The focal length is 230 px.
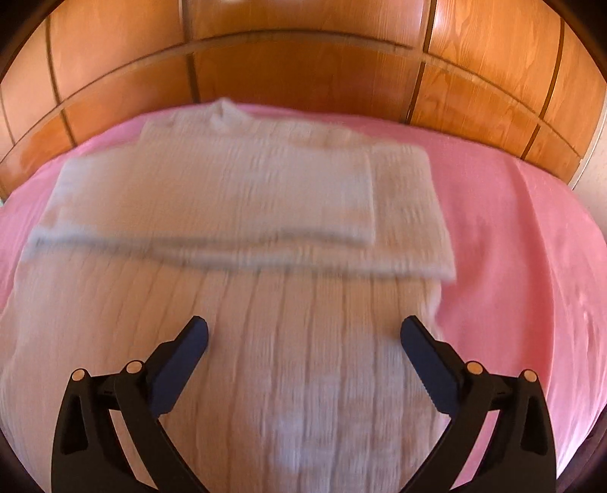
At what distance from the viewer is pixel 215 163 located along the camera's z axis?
0.548ft

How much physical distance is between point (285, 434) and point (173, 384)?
56 mm

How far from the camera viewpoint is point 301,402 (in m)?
0.096

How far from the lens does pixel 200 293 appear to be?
129mm

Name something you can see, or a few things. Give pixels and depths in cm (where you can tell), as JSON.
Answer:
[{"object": "wooden panelled wall", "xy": [303, 68], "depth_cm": 29.0}, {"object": "white ribbed sweater", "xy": [288, 341], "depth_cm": 11.5}, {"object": "pink bedcover", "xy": [511, 235]}]

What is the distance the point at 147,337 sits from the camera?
0.110 meters

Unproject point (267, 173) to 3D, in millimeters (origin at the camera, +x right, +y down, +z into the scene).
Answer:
(-25, -58, 162)

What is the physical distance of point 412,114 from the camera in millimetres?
340

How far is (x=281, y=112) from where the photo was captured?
326 millimetres

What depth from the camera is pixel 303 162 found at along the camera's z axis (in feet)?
0.553

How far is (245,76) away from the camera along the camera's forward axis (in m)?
0.300

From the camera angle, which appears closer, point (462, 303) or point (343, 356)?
point (343, 356)

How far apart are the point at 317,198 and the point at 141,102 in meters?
0.443

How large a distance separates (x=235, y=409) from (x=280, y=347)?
0.040 m

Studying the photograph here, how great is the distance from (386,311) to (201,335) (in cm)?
9.8

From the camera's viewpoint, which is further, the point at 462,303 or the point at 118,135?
the point at 118,135

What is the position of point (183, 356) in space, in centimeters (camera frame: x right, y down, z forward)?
(-4.9, 4.3, 8.2)

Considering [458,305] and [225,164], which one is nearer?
[458,305]
